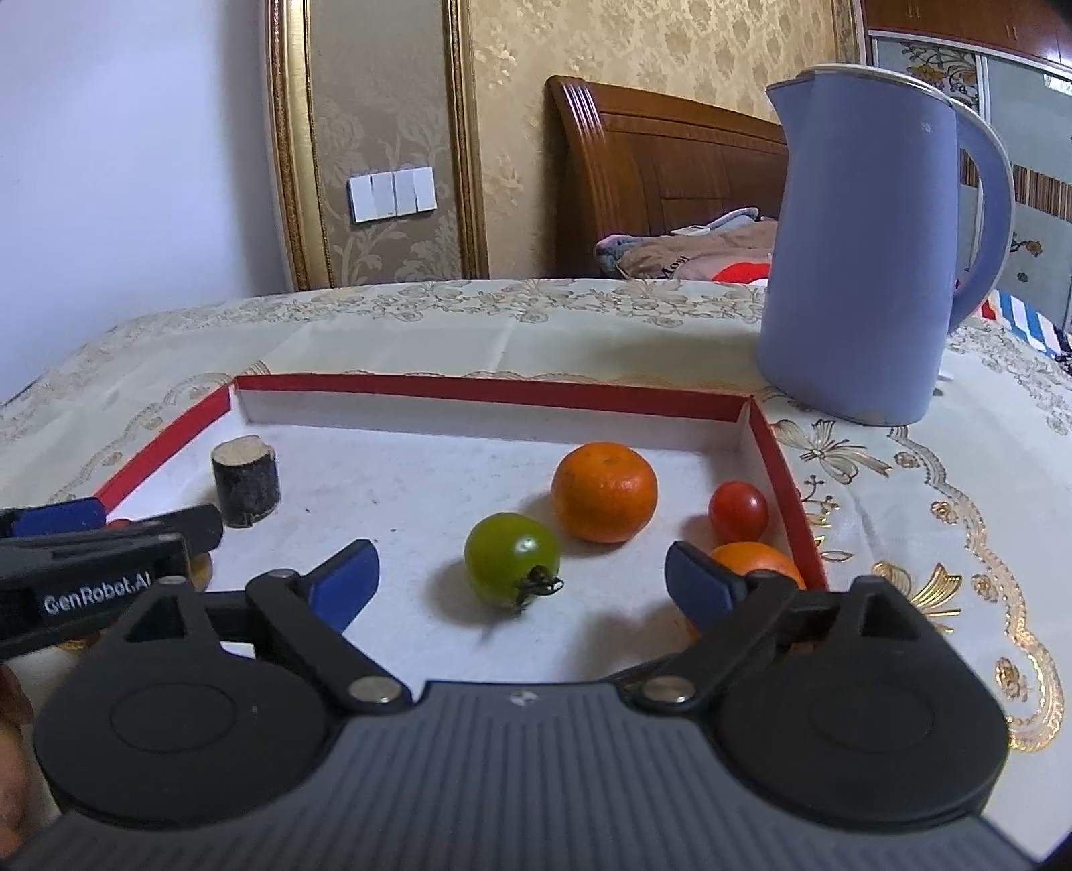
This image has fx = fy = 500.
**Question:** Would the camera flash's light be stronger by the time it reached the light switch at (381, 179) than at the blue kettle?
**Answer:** No.

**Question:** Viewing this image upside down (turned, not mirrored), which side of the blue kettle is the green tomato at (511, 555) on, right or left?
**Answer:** Right.

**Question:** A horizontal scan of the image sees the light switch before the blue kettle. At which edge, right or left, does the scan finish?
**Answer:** Right.

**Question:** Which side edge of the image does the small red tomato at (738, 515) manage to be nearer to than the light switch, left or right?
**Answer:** Right.

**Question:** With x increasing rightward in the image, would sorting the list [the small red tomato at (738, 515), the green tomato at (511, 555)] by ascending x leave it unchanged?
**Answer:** No.

